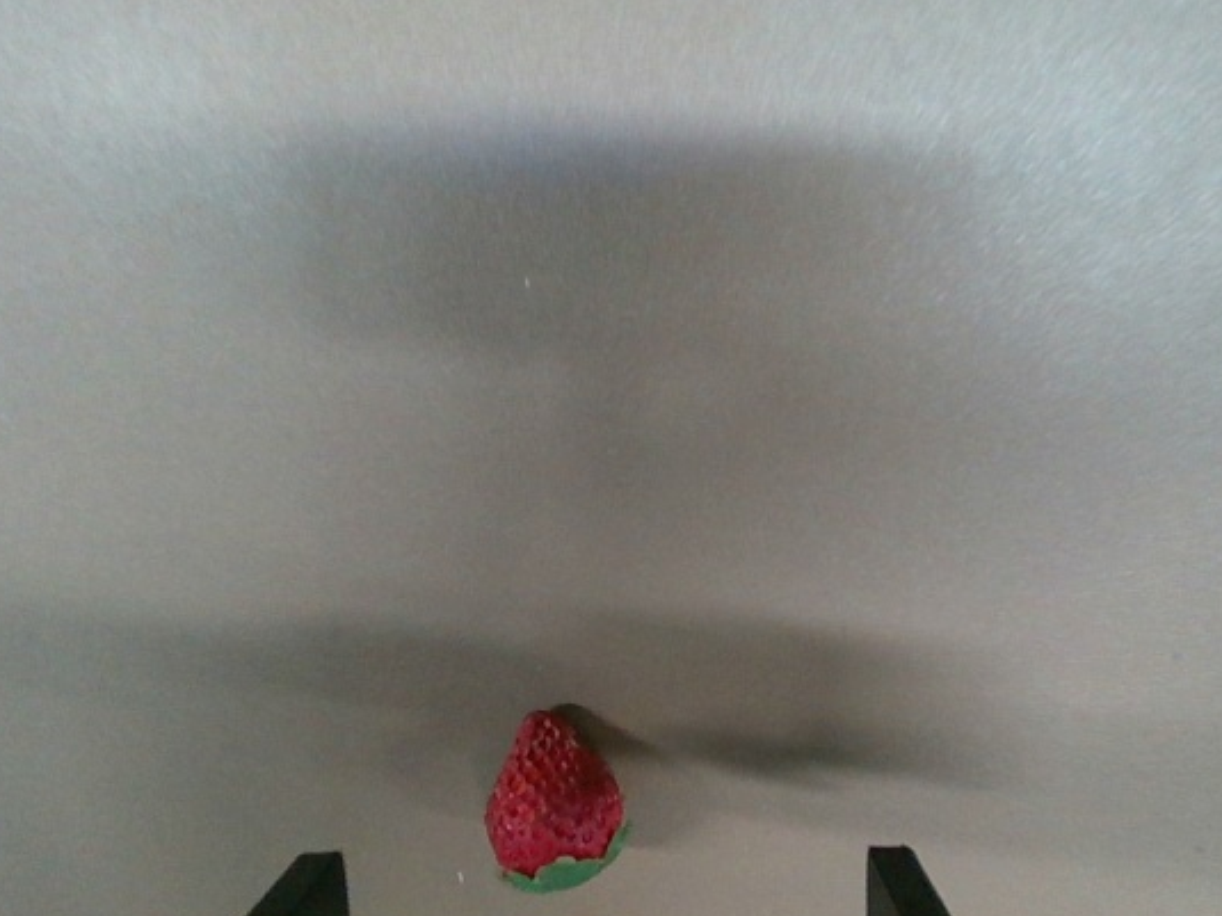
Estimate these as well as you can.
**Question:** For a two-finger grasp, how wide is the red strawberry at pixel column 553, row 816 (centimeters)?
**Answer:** about 2.9 cm

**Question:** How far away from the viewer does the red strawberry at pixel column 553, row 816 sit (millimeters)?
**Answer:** about 185 mm

